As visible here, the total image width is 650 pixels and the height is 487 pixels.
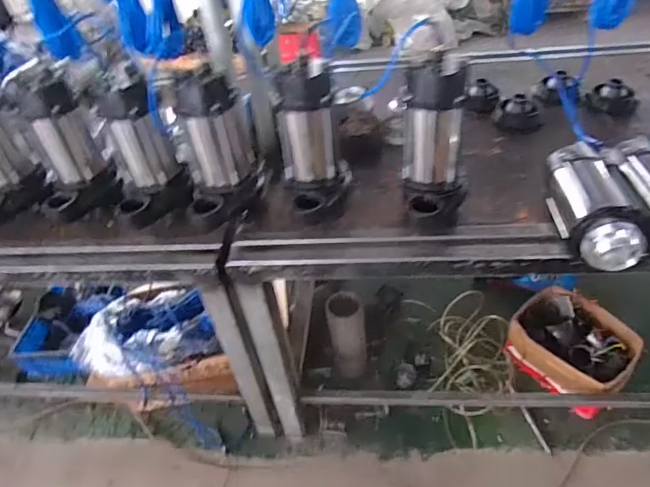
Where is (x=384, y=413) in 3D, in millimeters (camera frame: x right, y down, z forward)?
(200, 568, 1560)

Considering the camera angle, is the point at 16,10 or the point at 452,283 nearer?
the point at 16,10

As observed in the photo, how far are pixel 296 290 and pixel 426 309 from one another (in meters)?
0.520

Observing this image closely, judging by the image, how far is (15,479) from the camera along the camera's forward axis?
1.661 metres

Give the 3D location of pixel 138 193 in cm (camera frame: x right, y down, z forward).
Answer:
(-41.2, -11.1, 103.0)

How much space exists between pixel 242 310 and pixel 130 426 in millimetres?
877

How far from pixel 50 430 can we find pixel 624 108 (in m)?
2.191

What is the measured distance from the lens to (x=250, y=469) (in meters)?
1.478

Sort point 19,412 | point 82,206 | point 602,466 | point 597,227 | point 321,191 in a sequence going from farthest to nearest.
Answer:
point 19,412 > point 602,466 > point 82,206 > point 321,191 > point 597,227

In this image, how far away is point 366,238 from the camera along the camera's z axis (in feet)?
3.427

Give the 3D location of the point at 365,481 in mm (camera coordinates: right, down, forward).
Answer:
(124, 730, 1437)

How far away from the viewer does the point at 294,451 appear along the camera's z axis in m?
1.510

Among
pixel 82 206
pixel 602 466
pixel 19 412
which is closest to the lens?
pixel 82 206

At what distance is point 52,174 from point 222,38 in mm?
578

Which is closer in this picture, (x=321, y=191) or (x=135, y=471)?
(x=321, y=191)

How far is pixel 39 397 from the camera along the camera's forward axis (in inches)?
67.36

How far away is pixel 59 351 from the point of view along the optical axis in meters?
1.829

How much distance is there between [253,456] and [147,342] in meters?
0.497

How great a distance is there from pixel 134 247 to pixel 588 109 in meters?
1.367

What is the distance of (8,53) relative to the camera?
1199mm

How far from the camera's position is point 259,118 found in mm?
1221

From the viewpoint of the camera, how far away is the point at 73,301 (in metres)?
1.980

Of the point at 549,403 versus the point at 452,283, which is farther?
the point at 452,283
